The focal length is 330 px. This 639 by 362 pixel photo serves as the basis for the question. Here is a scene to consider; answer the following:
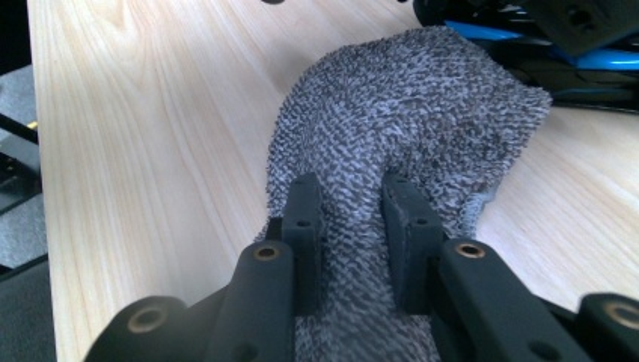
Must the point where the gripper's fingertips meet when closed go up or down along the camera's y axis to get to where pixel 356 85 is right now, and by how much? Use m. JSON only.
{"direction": "up", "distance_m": 0.036}

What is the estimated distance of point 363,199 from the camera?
3.25 inches

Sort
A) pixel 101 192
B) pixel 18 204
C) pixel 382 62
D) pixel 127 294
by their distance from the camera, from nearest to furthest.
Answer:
pixel 382 62 → pixel 127 294 → pixel 101 192 → pixel 18 204

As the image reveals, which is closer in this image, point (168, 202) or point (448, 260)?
point (448, 260)

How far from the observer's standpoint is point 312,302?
0.07 metres

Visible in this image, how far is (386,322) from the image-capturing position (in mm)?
71

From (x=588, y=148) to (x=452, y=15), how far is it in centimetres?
7.8

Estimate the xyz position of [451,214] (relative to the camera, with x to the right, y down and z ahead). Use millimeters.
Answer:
(37, 10, 92)

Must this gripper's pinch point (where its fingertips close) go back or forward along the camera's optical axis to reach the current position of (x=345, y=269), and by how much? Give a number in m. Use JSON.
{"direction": "back", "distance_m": 0.036}

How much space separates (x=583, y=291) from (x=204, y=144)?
0.571ft

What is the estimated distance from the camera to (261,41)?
200 mm

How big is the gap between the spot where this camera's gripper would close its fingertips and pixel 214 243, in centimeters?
7.0

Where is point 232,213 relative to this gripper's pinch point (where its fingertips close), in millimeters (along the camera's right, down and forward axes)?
(-49, 9, 40)

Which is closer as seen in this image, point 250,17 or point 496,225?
point 496,225

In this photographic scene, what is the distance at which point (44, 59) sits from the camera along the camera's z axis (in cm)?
24.3

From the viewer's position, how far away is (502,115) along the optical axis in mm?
91

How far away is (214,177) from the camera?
0.536 ft

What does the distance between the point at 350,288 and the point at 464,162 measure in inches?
1.93

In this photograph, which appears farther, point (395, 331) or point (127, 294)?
point (127, 294)

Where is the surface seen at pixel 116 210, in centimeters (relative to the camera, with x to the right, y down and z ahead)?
(-10.4, 1.5, 16.8)

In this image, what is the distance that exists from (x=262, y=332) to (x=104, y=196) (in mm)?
164

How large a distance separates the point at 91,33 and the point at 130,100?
3.57 inches

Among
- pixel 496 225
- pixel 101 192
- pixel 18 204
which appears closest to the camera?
pixel 496 225

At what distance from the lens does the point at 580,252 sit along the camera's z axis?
116mm

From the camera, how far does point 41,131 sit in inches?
8.16

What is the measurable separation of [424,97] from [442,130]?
0.01 metres

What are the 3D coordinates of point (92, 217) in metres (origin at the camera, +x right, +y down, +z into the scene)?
(-0.118, 0.020, 0.169)
